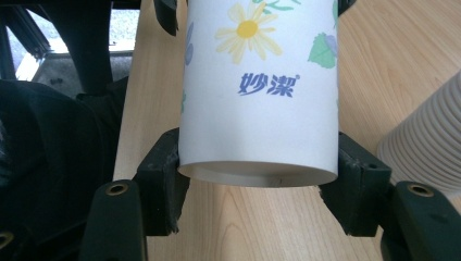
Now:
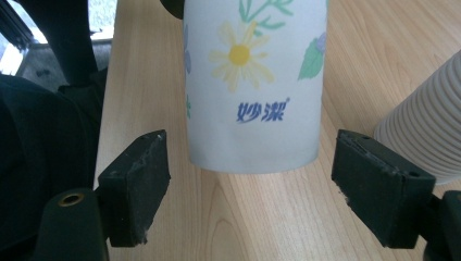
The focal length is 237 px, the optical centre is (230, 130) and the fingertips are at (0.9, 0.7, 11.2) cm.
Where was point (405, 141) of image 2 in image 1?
[407, 158]
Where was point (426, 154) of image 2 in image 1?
[428, 170]
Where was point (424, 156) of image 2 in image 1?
[426, 172]
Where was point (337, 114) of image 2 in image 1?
[342, 130]
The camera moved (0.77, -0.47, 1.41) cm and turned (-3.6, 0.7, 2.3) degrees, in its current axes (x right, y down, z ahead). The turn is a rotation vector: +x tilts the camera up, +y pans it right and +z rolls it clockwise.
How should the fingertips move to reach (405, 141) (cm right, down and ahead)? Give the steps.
In image 1: (407, 158)
Lens distortion: small
With the camera's turn undone = (407, 158) rotated by (3.6, -0.7, -2.3) degrees = (402, 136)
Parallax in y = 136 − 141 = -5 px, too small to triangulate
Estimated depth ≈ 18.5 cm
Right of the camera = (x − centre x) × depth / focal length = (405 − 230) × 18.5 / 237 = 13.7 cm
Down from the camera = (y − centre y) × depth / focal length = (141 − 130) × 18.5 / 237 = 0.9 cm
Offset = (right, down, depth) − fingertips = (13.7, 0.9, 18.5) − (0.9, 0.7, 11.2) = (12.8, 0.2, 7.3) cm
Between the fingers? no
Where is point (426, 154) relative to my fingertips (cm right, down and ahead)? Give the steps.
In image 1: (428, 170)
Lens distortion: small
With the camera's turn undone = (428, 170) rotated by (3.6, -0.7, -2.3) degrees = (423, 147)
Parallax in y = 147 − 154 = -7 px, too small to triangulate
Estimated depth ≈ 17.4 cm
Right of the camera ≈ 14.6 cm
Down from the camera ≈ 1.8 cm
Offset = (right, down, depth) − fingertips = (14.6, 1.8, 17.4) − (0.9, 0.7, 11.2) = (13.7, 1.1, 6.2) cm
Between the fingers? no
